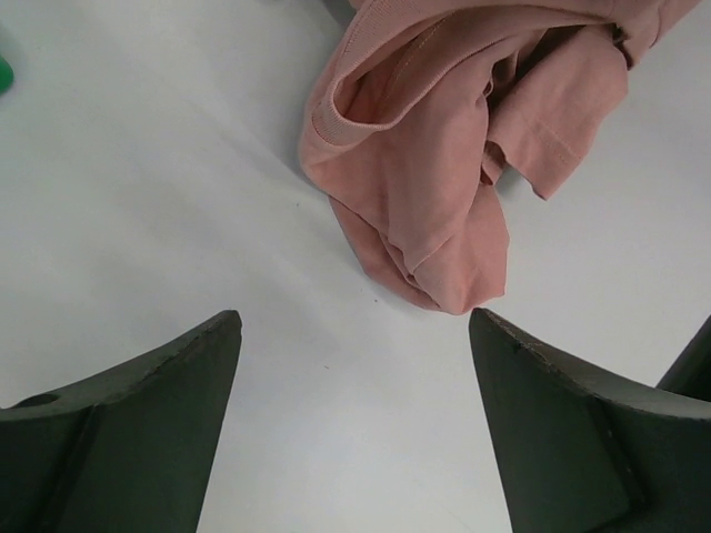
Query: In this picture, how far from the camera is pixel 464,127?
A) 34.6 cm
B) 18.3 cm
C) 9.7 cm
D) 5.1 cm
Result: B)
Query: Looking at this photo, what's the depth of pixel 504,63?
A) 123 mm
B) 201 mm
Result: B)
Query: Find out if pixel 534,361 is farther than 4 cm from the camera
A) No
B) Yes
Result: B)
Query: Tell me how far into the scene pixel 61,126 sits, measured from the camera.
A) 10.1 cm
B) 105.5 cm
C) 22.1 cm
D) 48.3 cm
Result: C)
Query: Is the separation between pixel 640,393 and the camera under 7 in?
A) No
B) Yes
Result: B)
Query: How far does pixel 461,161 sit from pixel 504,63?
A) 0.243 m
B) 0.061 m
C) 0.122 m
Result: B)
